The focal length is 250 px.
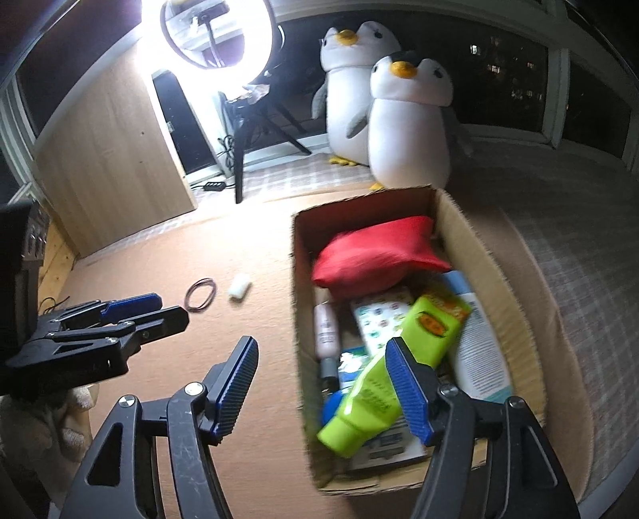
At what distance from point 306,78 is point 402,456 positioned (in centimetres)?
62.1

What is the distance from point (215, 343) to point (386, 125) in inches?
12.88

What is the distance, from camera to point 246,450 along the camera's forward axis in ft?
0.59

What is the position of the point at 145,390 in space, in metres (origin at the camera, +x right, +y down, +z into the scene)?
(-0.224, 0.145, 0.233)

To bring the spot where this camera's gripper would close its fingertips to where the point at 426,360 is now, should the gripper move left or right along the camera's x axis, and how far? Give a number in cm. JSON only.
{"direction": "right", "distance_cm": 7.5}

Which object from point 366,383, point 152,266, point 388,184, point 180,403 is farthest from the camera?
point 152,266

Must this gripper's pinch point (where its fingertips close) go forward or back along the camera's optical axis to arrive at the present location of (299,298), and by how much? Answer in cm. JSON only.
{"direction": "forward", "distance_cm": 7.3}

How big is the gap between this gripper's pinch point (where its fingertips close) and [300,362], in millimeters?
44

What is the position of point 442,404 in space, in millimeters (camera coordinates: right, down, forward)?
(41, 43, 68)

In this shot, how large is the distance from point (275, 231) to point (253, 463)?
0.29 meters

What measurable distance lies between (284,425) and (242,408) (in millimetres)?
46

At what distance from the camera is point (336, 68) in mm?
292

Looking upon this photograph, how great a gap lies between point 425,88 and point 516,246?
0.22m

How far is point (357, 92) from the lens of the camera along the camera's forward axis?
0.964ft

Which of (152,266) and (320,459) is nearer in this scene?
(320,459)

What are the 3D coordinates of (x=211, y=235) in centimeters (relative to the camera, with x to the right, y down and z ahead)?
(-18.2, -6.9, 37.8)

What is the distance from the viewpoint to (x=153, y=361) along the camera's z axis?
25.7 cm

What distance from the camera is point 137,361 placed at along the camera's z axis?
0.858ft

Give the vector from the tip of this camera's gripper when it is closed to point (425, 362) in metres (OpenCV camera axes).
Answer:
(0.074, 0.024, 0.028)

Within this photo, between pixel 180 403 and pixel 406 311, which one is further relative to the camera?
pixel 406 311

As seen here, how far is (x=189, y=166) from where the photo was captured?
0.53 metres

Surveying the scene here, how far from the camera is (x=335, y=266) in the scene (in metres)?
0.21

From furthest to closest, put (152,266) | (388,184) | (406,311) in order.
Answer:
(152,266), (388,184), (406,311)

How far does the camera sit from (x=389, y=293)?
8.31 inches

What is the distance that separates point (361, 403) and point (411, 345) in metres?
0.06

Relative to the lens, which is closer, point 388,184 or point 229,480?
point 229,480

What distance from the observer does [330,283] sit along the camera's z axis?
0.21 metres
